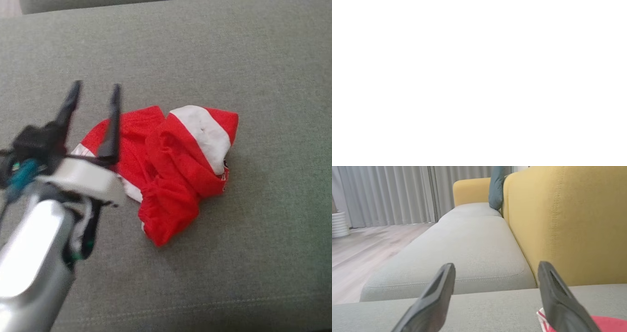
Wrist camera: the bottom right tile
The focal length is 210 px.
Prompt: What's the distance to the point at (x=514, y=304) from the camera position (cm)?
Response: 39.4cm or so.

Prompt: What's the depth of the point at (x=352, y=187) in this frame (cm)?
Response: I'd say 373.6cm.

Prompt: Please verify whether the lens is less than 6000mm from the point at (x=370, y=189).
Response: yes

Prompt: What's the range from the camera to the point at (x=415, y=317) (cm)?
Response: The depth is 7.8cm.

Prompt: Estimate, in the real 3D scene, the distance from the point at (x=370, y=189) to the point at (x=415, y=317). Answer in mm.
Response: approx 4248mm

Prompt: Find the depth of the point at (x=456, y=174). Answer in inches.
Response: About 143.2in from the camera.

